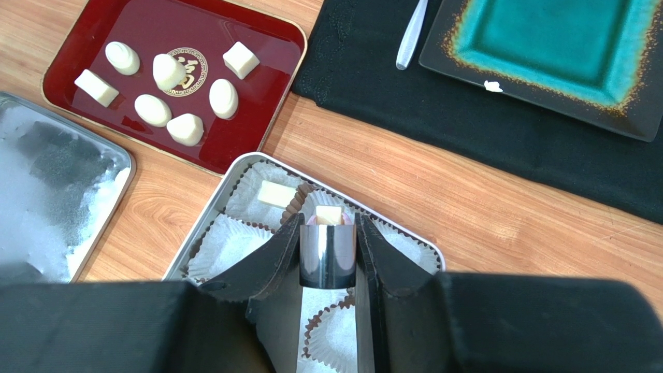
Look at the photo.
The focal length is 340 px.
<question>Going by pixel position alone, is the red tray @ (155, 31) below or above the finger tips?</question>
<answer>above</answer>
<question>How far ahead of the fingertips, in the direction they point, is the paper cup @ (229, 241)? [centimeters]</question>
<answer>6.6 centimeters</answer>
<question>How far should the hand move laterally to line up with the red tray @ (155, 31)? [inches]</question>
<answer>left by 7.2 inches</answer>
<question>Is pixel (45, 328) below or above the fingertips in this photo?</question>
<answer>below</answer>
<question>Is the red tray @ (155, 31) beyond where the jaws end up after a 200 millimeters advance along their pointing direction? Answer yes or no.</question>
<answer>yes</answer>
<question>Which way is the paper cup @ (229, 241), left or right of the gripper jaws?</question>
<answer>left</answer>
